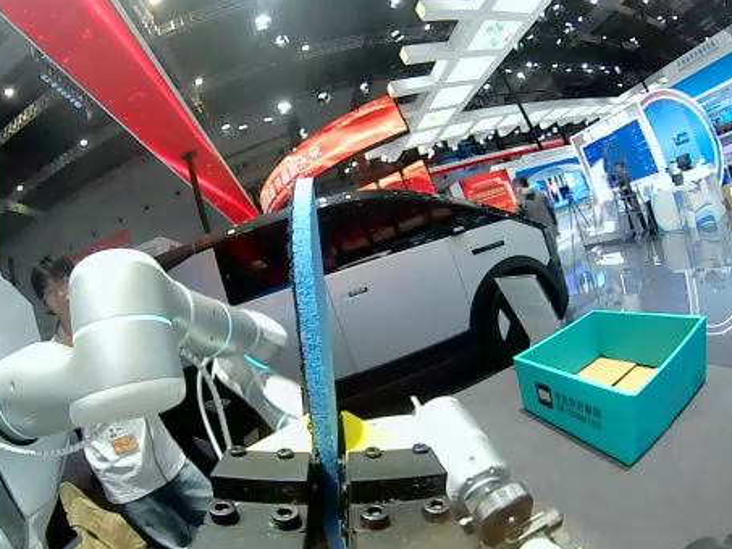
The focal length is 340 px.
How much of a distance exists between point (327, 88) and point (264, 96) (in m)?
1.19

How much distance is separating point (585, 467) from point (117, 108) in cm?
561.6

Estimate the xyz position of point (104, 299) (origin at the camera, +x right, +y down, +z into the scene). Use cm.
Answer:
(-26.6, 2.3, 27.6)

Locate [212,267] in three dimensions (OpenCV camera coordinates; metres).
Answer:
(-1.240, -0.069, 2.589)

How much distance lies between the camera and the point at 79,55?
2.39 metres

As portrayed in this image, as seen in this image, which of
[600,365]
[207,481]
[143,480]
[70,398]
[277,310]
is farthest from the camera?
[277,310]

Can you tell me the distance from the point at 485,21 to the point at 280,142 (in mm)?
4663

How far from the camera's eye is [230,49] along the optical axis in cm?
418.2

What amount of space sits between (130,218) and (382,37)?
5546 millimetres

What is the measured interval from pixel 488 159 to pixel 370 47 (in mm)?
3364

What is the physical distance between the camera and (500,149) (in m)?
6.95

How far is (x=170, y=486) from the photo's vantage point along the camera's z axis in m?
0.96

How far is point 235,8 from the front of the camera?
11.424 feet

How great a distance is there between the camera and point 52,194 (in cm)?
460.8

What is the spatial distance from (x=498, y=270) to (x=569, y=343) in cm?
218.4

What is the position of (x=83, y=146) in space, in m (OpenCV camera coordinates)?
(-4.881, -2.395, 4.200)

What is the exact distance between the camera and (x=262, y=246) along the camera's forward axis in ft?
9.01

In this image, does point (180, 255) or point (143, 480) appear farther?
point (180, 255)

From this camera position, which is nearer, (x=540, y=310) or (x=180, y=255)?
(x=540, y=310)

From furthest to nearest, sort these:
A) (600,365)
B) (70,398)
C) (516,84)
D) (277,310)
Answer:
(516,84)
(277,310)
(600,365)
(70,398)

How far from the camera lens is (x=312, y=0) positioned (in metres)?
3.79

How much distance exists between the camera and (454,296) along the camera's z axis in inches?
109.61

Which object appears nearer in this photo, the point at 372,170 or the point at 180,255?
the point at 180,255
